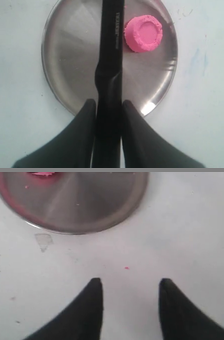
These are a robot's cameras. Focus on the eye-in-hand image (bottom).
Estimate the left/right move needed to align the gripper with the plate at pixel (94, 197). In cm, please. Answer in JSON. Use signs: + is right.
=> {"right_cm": -5.9}
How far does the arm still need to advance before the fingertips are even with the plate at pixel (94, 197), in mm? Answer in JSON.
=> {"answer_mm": 311}
